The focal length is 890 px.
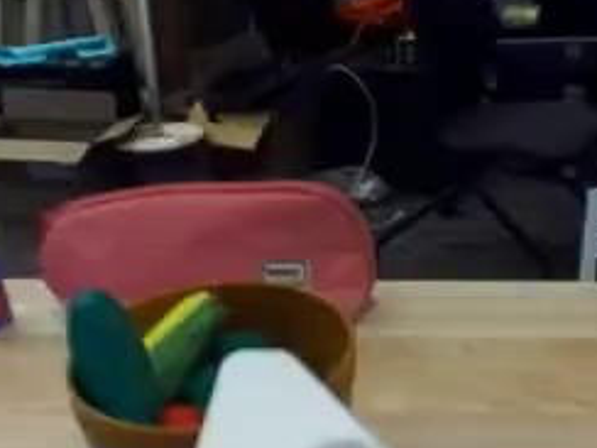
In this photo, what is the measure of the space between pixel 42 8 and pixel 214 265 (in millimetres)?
3534

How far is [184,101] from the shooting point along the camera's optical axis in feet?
11.992

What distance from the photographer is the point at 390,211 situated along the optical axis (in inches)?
126.42

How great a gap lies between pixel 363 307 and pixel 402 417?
0.142 m

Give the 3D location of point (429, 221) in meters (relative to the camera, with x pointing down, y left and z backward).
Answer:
(-0.008, -0.464, -3.121)

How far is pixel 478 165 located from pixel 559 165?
8.97 inches

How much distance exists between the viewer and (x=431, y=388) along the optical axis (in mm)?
579

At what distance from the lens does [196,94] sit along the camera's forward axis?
355.8cm

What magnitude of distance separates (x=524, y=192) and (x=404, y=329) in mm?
2737

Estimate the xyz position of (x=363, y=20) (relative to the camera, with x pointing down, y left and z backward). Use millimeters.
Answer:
(-828, -271, -3657)

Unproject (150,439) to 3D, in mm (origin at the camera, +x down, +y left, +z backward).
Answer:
(96, 64, -414)

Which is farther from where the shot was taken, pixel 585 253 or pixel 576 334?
pixel 585 253

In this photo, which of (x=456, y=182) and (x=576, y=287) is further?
(x=456, y=182)

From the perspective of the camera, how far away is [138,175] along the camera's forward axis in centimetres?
330.9

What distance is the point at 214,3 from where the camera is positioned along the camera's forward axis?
4.000 meters

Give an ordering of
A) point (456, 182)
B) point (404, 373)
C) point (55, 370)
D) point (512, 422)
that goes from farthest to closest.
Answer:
point (456, 182) > point (55, 370) > point (404, 373) > point (512, 422)

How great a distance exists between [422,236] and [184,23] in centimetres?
148.1

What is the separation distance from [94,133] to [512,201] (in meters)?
1.560

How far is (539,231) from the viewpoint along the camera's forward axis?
2.936 metres

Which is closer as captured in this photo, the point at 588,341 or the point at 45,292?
the point at 588,341

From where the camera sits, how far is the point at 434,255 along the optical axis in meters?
2.872

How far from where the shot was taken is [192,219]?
66.0cm

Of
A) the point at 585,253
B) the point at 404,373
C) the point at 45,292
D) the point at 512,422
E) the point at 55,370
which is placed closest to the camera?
the point at 512,422
